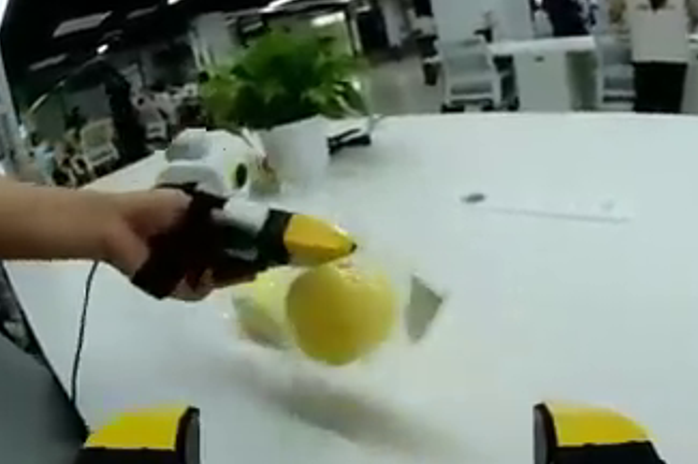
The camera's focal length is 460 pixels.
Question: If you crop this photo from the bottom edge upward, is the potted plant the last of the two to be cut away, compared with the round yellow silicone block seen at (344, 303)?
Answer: Yes

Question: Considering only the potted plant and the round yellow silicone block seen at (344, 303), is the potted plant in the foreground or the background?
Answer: The background

